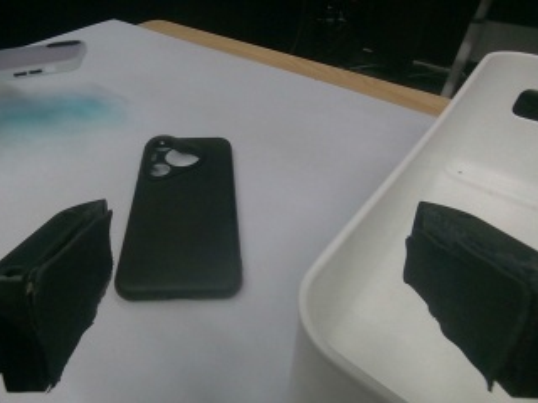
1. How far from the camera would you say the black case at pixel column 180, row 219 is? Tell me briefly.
Maybe 25.6 centimeters.
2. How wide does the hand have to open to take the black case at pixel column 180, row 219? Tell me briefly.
7.7 centimeters wide.
